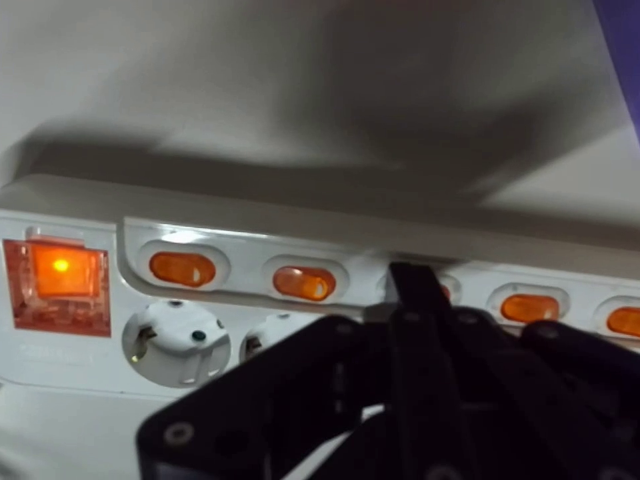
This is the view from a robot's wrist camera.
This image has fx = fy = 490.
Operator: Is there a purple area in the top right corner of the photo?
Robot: Yes, there is a purple area in the top right corner.
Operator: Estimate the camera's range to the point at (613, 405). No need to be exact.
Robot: I'd say 11 centimetres.
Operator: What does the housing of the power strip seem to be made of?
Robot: White plastic
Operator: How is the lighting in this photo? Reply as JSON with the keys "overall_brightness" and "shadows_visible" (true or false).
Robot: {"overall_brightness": "dim", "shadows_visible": true}
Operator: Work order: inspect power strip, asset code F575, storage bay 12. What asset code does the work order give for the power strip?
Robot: The work order gives the asset code F575.
